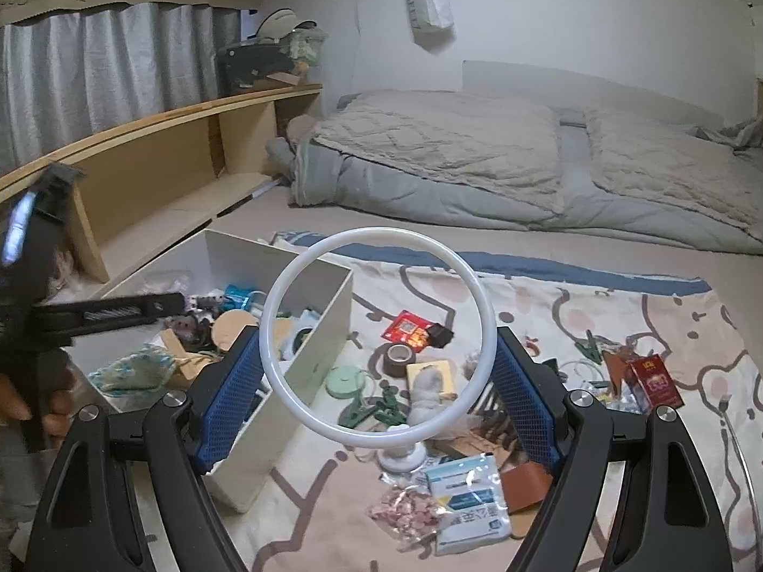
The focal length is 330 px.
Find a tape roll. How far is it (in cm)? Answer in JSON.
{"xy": [400, 355], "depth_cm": 39.7}
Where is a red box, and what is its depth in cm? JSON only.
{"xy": [648, 379], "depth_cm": 27.1}
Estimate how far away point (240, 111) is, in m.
0.989
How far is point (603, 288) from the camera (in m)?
0.467
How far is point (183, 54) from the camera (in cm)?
85.7
